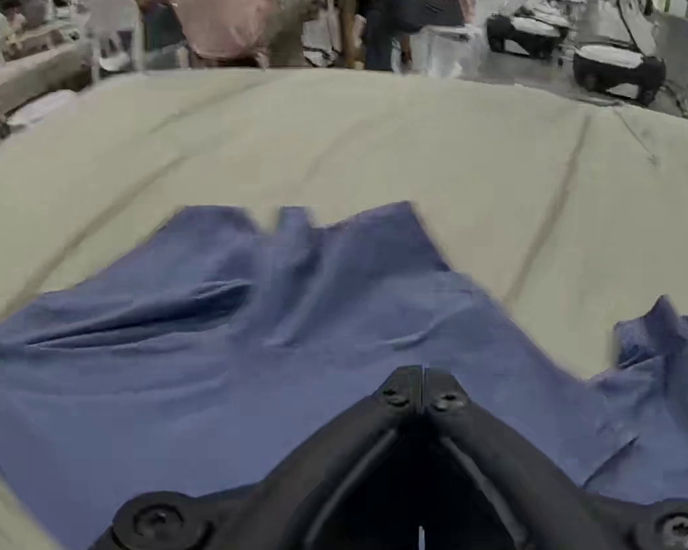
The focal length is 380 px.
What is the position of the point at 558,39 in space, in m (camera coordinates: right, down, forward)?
(1.853, -2.080, 2.498)

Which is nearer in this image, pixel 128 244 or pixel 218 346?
pixel 218 346

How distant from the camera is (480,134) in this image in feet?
1.725

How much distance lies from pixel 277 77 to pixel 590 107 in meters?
0.727

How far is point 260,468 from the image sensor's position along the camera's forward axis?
0.219 m

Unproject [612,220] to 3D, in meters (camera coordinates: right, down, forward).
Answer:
(0.305, -0.053, 0.354)

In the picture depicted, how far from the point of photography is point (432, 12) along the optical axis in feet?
4.746

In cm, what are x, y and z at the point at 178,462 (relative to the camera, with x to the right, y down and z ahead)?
(-11.4, 12.6, 22.4)

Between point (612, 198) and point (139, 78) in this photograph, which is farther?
point (139, 78)

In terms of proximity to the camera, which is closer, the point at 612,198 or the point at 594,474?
the point at 594,474

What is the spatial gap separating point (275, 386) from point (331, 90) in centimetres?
64.4

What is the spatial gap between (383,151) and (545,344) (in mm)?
348

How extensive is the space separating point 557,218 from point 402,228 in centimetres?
18.0

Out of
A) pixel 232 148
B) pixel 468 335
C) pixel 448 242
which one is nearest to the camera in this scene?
pixel 468 335

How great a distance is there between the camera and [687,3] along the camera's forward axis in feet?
4.862

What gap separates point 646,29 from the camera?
159.9 cm

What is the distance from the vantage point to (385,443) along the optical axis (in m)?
0.082

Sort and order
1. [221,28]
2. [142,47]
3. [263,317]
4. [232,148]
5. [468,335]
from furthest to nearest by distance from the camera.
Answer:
[142,47] > [221,28] > [232,148] > [263,317] > [468,335]

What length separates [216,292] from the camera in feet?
1.040

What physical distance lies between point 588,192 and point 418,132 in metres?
0.274

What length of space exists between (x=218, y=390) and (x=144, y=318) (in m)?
0.107

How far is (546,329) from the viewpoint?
27.1 centimetres

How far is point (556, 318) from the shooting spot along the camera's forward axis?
278 millimetres
